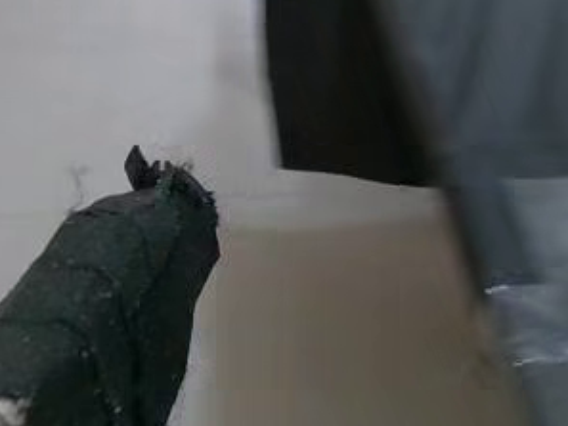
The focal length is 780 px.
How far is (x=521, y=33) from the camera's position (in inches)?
12.06

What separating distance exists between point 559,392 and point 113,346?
0.130 m

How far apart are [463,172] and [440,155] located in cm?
1.1

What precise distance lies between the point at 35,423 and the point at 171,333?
0.98 inches

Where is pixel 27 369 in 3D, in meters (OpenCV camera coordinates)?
(-0.020, 0.012, 0.069)

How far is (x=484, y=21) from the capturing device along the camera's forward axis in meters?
0.314

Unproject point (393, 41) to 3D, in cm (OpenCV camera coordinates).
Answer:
(4.4, -6.9, 30.8)

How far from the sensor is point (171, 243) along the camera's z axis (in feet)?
0.302

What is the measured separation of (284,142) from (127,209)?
0.848m

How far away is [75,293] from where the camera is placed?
7.7 centimetres

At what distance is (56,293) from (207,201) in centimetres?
3.1

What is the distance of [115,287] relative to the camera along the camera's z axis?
0.079 meters

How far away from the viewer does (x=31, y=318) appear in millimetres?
74

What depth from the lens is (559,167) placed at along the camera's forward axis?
0.788 ft

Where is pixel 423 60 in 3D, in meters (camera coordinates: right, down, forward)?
(0.053, -0.058, 0.291)

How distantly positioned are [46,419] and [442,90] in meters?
0.229

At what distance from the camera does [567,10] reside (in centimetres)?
32.1

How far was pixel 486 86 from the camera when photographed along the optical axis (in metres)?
0.276
